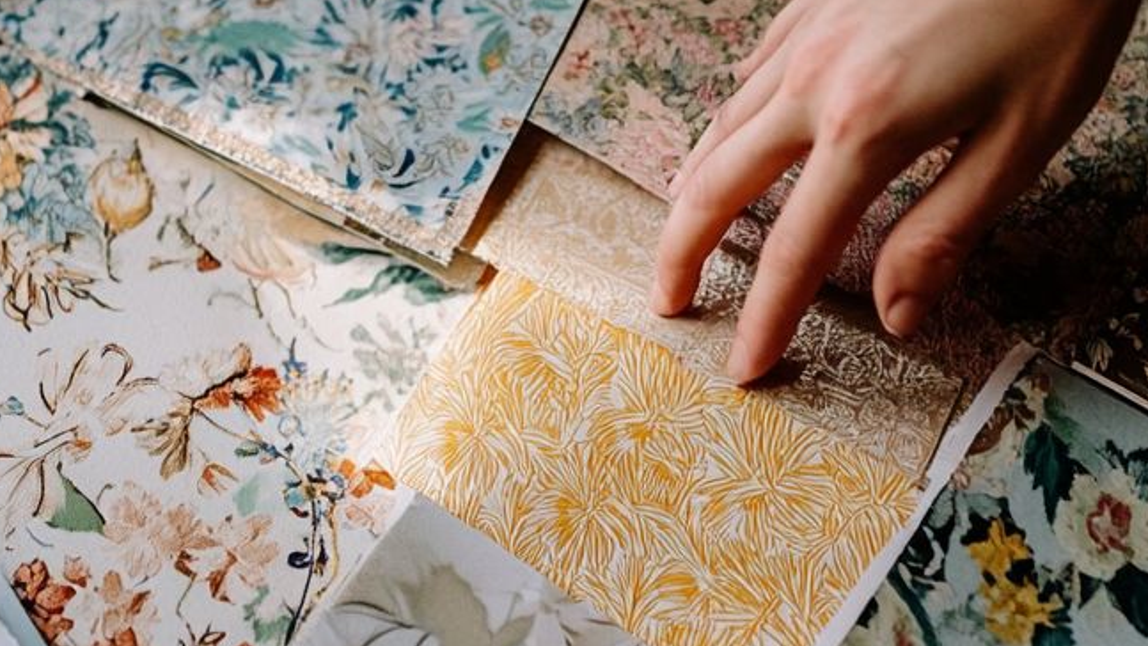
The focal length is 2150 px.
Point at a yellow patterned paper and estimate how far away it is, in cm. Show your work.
Position in the image: (650, 485)
Edge pixels: (437, 368), (852, 598)
Apparent span = √((852 − 437)² + (598 − 368)²) = 474 px
True span ≈ 13.6 cm
Depth = focal length × true span / apparent span = 2150 × 13.6 / 474 = 61.7 cm
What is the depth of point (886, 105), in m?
0.552
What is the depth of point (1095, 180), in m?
0.643
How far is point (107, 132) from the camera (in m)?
0.686
